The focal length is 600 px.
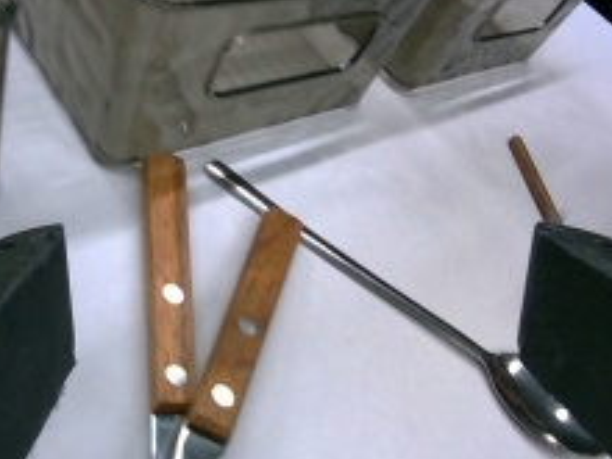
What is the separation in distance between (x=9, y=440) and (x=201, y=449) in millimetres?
96

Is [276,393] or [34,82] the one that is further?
[34,82]

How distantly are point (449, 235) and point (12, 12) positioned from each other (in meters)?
0.20

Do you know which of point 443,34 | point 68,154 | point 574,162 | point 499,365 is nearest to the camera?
point 68,154

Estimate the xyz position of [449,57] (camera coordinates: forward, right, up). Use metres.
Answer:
(0.332, 0.076, 0.093)

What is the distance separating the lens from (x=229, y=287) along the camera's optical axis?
0.697 ft

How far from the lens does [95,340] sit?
0.18 meters

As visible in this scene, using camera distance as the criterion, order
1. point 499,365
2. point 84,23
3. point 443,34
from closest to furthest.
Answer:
point 84,23, point 499,365, point 443,34

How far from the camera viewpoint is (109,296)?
7.51 inches

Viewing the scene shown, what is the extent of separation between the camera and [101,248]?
0.656ft

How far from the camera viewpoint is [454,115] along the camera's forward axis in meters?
0.34

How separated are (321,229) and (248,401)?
0.08 metres

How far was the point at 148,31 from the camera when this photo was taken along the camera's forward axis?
17.4 centimetres

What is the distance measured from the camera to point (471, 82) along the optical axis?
37.6 cm

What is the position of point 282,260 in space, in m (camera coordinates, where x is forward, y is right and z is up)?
(0.214, -0.009, -0.011)

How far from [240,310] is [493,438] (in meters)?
0.11

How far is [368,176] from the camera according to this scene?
11.07 inches

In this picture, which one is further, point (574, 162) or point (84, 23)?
point (574, 162)

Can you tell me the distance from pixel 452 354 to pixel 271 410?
0.268 ft

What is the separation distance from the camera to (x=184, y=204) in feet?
0.70

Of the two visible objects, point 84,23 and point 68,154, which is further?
point 68,154

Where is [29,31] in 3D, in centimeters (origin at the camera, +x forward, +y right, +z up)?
(22.7, -11.0, 7.8)

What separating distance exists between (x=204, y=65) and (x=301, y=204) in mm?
77
